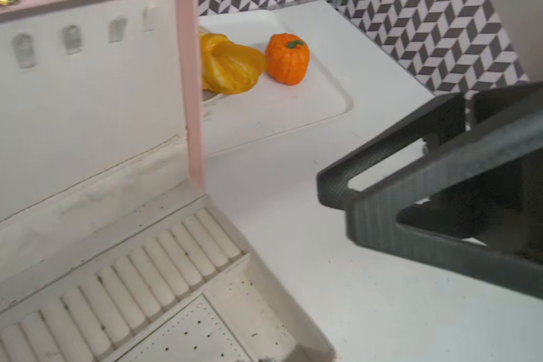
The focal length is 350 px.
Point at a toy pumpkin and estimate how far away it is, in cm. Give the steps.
Location: (287, 55)
Endpoints: (280, 82), (293, 34)
Apparent span = sqrt((293 - 280)^2 + (82 - 34)^2) = 50 px
Actual span: about 7.4 cm
Depth = focal length * actual span / apparent span = 350 * 7.4 / 50 = 51.8 cm
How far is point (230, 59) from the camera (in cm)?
47.9
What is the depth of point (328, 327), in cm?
35.7
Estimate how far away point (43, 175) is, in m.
0.248
